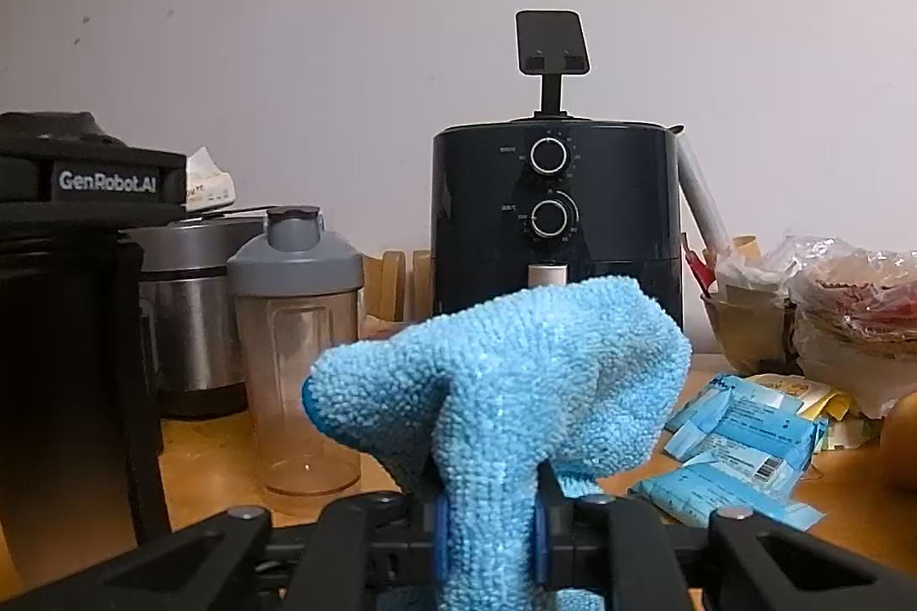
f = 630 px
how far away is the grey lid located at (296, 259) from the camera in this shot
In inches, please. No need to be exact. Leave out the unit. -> 15
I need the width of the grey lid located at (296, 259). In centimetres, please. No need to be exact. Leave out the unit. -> 6
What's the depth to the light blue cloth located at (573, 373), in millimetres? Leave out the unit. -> 110
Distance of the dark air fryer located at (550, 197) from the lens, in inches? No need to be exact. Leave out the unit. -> 22
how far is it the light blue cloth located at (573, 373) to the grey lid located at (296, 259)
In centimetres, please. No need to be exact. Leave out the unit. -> 30
